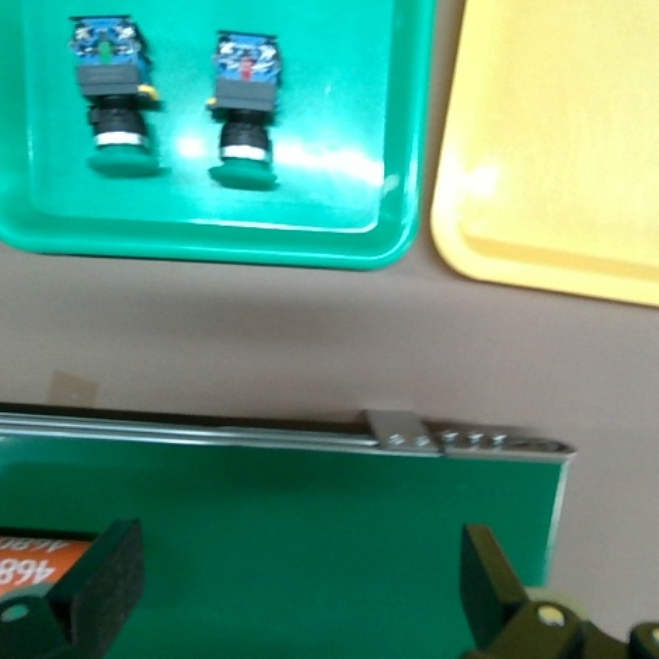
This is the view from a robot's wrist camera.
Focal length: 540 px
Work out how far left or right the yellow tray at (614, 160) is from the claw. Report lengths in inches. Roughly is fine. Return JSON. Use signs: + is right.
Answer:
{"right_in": 7}
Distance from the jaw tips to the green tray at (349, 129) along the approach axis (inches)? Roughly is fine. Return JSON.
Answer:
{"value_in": 7}
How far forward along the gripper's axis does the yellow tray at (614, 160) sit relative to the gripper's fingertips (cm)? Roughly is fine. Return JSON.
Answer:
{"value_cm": 20}
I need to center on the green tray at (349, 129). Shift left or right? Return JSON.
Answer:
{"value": "right"}
